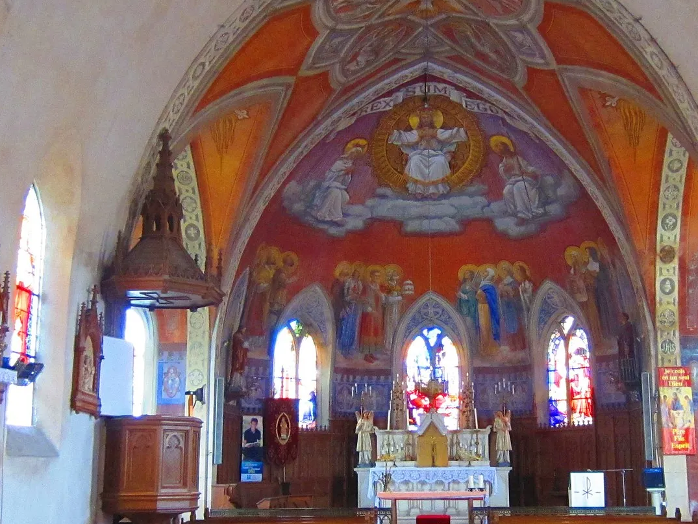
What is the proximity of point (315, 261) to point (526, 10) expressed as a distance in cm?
1126

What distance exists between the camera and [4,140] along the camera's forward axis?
12.7m

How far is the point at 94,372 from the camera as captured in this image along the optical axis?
619 inches

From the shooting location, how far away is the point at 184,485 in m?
15.9

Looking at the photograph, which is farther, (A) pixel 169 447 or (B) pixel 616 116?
(B) pixel 616 116

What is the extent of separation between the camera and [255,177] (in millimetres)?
22390

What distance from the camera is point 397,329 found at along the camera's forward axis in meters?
30.0

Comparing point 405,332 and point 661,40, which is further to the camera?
point 405,332

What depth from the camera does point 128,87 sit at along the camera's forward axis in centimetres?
1544

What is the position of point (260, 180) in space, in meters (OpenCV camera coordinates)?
(-1.89, -1.75, 22.76)

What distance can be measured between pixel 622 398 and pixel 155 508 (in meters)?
14.5

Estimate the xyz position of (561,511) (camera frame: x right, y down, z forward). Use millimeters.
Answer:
(4300, 5026, 20991)

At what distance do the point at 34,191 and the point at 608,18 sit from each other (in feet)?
30.6

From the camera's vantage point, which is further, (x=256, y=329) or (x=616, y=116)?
(x=256, y=329)

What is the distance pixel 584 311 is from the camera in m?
27.8

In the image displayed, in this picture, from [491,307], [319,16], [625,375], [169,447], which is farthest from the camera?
[491,307]

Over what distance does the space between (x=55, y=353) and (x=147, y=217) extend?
8.78 feet

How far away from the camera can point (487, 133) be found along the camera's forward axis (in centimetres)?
2679

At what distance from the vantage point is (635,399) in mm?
25468

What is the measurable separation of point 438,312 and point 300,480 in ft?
20.2

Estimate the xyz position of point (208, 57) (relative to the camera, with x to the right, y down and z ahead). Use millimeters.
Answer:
(-2252, -3292, 17113)

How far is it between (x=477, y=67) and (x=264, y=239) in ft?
24.4

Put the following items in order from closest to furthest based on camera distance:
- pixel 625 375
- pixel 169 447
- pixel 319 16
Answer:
pixel 169 447, pixel 319 16, pixel 625 375
